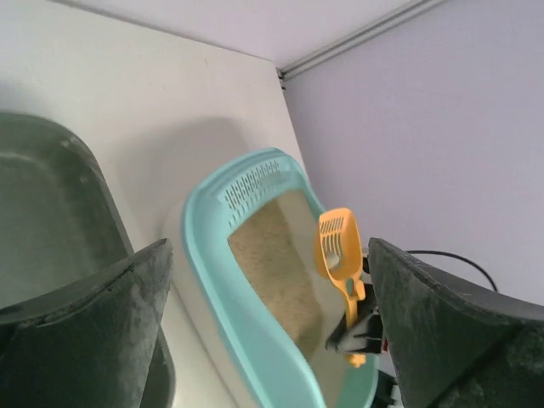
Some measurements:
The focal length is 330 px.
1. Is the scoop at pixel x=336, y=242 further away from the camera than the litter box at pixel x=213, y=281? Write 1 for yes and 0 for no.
1
